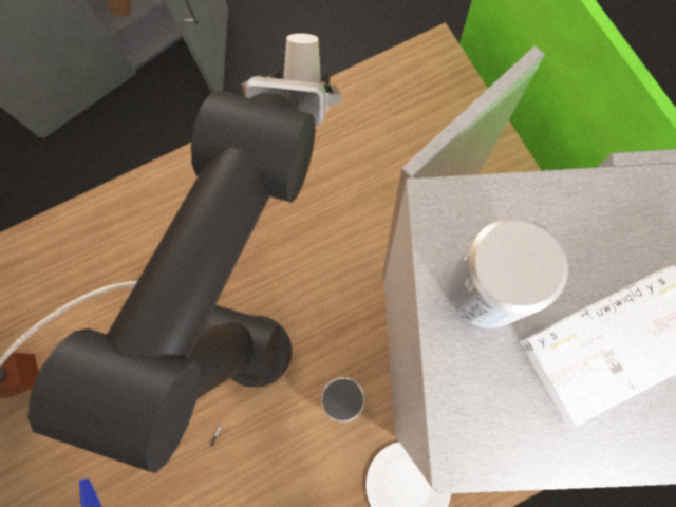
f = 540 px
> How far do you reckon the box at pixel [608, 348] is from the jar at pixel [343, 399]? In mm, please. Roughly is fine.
509 millimetres
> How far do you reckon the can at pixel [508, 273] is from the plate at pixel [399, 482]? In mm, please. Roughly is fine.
709 millimetres
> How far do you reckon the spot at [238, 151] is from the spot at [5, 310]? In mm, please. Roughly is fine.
807 millimetres
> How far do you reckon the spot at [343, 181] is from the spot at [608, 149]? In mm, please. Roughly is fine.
511 millimetres
